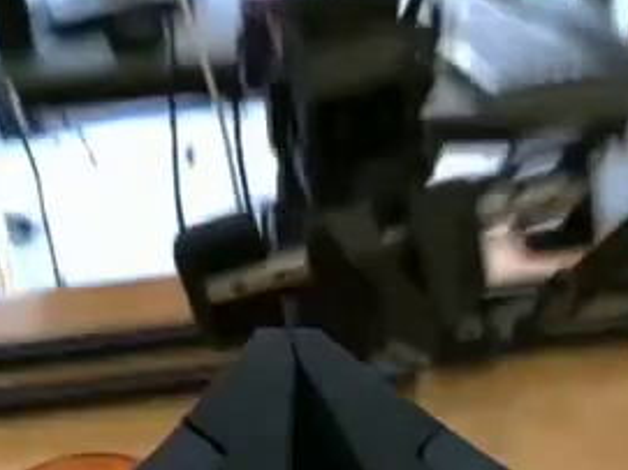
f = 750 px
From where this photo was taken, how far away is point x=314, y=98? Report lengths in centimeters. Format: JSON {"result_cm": 32.6}
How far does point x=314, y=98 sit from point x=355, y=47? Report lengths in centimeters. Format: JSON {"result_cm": 3.5}
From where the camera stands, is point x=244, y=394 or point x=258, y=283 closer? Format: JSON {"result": "point x=244, y=394"}
